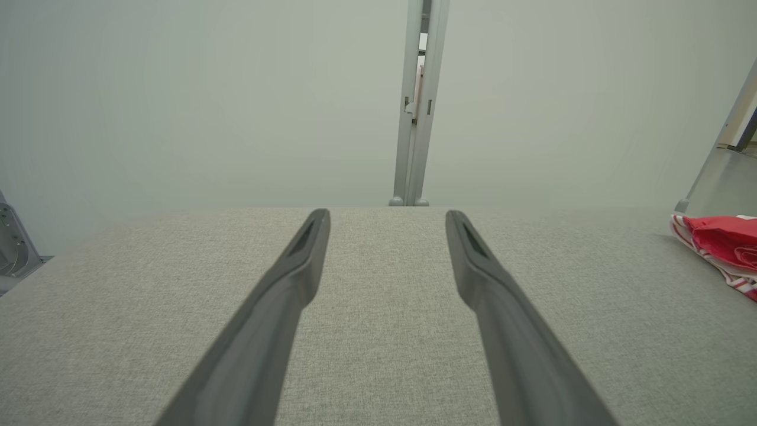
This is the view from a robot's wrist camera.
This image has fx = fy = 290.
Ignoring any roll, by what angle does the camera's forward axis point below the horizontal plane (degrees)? 30°
